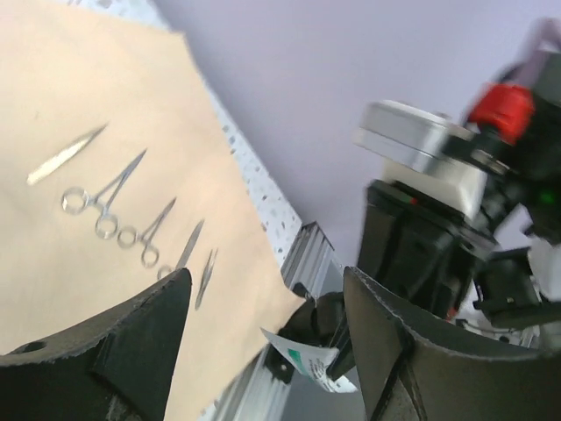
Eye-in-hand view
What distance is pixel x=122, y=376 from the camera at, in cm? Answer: approximately 8 cm
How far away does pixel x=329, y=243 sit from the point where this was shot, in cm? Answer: approximately 90 cm
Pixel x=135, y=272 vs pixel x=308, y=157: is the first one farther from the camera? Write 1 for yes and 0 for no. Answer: 0
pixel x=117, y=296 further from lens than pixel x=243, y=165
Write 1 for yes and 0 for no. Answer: 0
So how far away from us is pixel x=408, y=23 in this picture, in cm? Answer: approximately 58 cm
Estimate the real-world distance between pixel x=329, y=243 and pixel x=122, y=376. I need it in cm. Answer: approximately 84 cm
